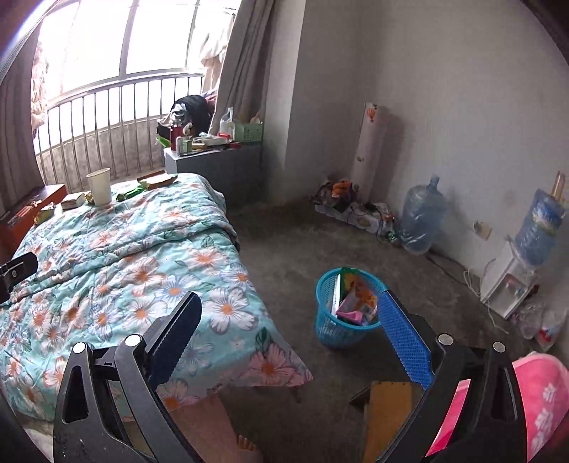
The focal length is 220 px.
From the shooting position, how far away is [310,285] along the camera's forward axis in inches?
35.71

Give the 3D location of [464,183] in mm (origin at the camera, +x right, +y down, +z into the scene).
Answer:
(1052, -303, 979)

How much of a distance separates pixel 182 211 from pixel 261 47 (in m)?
1.403

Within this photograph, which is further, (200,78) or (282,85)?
(200,78)

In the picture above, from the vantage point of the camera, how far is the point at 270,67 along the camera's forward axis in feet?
3.727

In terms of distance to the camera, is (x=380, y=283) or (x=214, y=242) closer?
(x=214, y=242)

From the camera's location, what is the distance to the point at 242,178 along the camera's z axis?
1315 millimetres

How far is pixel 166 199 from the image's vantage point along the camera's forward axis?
400 millimetres

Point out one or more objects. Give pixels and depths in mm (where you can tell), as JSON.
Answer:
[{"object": "wooden stool", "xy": [386, 410], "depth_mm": 354}, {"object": "dispenser", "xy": [512, 285]}, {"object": "blue basket", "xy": [333, 333], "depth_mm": 596}, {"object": "cluttered grey cabinet", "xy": [217, 160], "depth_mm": 1138}]

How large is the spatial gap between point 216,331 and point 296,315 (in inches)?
24.02

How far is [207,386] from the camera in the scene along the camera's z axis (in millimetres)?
175

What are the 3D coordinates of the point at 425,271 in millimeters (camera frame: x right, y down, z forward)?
(769, 211, 1050)

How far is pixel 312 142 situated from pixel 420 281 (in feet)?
3.616

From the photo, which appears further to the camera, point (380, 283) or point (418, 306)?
point (418, 306)

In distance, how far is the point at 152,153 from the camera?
182.6cm

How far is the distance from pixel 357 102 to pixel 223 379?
174.0cm

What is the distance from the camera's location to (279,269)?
3.186 ft

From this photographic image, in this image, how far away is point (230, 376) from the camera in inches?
7.51
